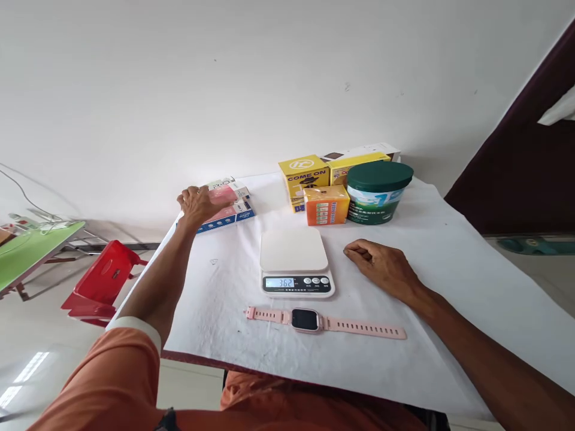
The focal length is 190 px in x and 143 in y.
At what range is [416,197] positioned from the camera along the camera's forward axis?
549 mm

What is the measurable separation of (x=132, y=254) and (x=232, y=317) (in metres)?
0.95

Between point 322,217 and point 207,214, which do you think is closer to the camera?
point 207,214

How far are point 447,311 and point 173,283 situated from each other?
1.274 ft

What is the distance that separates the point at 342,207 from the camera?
45.2 centimetres

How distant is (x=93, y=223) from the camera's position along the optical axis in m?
1.07

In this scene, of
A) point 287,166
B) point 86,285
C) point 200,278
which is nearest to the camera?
point 200,278

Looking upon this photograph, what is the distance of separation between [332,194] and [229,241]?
0.29 meters

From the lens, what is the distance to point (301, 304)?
0.36 metres

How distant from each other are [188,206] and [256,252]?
0.21 metres

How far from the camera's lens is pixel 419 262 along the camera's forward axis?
42.0 cm

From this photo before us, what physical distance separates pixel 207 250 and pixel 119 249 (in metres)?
0.71

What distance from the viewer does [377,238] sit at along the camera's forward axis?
1.539 ft

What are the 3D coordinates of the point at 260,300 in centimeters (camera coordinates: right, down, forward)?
(-5.3, 21.5, 36.7)

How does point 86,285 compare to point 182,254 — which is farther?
point 86,285

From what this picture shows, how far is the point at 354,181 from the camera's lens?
16.13 inches

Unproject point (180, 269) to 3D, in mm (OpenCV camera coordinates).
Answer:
(-187, 127, 307)

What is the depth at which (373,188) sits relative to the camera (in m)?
0.40

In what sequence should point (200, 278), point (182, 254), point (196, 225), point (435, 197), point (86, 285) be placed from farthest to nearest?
point (86, 285) → point (435, 197) → point (200, 278) → point (196, 225) → point (182, 254)

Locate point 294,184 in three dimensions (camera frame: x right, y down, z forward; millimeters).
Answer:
(12, -98, 465)

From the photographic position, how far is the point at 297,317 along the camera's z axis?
32.2cm

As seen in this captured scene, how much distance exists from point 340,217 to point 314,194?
0.318 feet

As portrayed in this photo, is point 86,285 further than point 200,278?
Yes
